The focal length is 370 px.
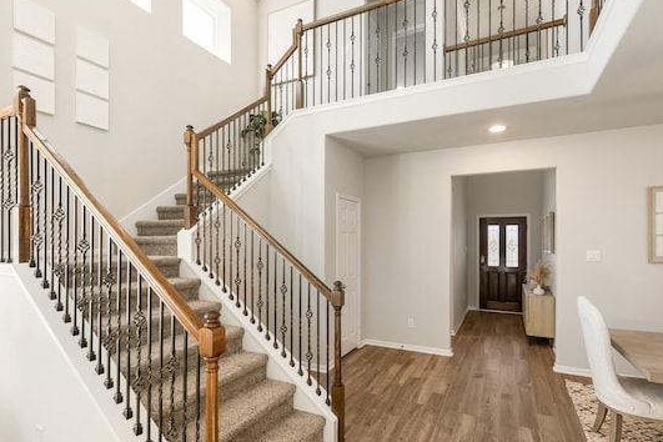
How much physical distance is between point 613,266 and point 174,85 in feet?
18.4

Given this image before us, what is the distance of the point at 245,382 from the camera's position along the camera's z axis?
2613 mm

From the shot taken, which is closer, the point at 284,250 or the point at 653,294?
the point at 284,250

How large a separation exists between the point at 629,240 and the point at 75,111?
19.2 feet

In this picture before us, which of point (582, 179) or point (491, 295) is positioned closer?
point (582, 179)

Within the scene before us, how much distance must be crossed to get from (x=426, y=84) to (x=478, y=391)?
306 centimetres

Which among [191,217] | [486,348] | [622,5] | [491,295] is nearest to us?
[622,5]

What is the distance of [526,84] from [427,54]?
2.63 m

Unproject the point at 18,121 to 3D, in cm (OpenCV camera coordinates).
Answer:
(-205, -65, 246)

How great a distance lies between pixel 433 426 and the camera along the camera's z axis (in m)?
2.89

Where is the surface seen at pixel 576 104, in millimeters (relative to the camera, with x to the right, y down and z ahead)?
(2161, -1026, 3244)

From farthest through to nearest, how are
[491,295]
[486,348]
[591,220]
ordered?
[491,295]
[486,348]
[591,220]

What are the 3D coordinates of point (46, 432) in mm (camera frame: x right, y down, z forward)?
(-1573, 1173, 2026)

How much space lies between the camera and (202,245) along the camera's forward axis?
11.3ft

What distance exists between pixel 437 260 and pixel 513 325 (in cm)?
264

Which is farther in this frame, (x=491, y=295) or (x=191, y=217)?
(x=491, y=295)

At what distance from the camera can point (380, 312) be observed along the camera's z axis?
5117mm

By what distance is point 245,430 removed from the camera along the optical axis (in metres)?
2.23

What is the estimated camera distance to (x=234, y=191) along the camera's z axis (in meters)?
3.92

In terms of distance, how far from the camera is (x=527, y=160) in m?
4.34

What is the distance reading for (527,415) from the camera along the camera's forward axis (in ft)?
10.0

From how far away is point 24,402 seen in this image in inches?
84.3

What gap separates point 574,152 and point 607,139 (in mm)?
319
